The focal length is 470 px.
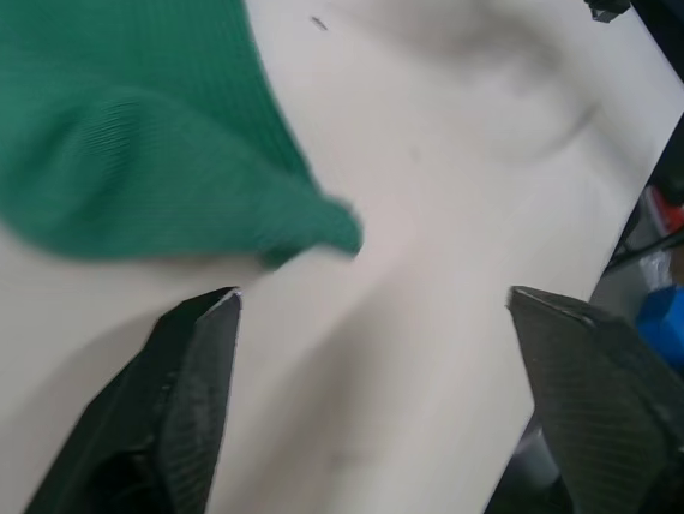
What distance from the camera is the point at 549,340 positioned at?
0.272 ft

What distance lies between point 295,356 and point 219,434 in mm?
42

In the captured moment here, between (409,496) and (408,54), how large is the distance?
0.170 m

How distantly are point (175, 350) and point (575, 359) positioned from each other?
0.060 m

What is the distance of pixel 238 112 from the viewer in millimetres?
133

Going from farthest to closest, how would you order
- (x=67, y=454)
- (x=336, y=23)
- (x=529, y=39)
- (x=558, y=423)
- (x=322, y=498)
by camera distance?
(x=529, y=39)
(x=336, y=23)
(x=322, y=498)
(x=558, y=423)
(x=67, y=454)

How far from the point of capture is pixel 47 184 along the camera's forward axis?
0.089 m

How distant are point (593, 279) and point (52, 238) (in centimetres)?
22.8

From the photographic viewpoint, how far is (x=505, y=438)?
0.153m

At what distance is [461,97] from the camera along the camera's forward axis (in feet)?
0.711

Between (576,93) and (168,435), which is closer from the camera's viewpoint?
(168,435)

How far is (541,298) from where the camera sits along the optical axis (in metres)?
0.090

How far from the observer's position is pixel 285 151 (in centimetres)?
13.6

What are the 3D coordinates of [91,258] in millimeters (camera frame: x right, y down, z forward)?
(-51, 0, 95)

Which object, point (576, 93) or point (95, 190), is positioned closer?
point (95, 190)

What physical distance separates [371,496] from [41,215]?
10.4 centimetres

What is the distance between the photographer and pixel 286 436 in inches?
4.45

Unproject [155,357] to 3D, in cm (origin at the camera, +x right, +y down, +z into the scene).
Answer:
(-2.6, 1.4, 6.5)

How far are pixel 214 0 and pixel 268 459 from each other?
130 mm

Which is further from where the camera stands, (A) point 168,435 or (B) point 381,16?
(B) point 381,16

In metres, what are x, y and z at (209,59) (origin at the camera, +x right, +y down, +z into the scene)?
(-0.038, -0.057, 0.134)

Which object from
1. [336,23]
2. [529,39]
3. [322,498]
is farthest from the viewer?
[529,39]

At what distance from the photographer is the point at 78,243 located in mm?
93
